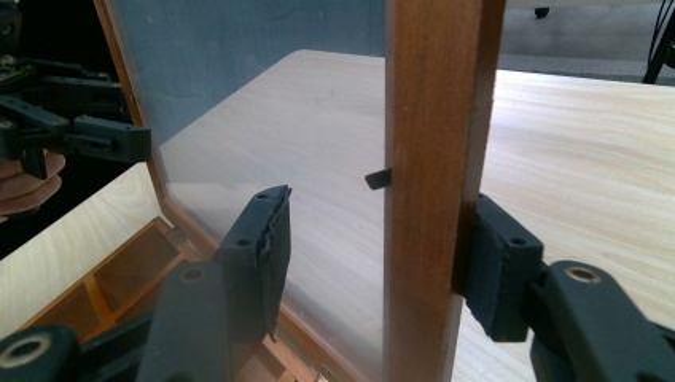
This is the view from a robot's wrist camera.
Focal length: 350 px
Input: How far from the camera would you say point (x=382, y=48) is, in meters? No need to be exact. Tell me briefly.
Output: The depth of point (x=382, y=48) is 0.07 meters.
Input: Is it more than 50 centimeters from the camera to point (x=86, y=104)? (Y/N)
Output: N
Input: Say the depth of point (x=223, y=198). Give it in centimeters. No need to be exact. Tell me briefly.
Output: Measured from the camera, point (x=223, y=198) is 20 centimeters away.
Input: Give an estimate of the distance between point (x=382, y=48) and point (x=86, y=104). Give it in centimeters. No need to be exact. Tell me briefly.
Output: The direct distance between point (x=382, y=48) and point (x=86, y=104) works out to 28 centimeters.
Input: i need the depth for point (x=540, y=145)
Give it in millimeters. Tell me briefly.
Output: In this image, the depth of point (x=540, y=145) is roughly 277 millimeters.
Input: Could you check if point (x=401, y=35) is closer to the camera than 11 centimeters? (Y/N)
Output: Y
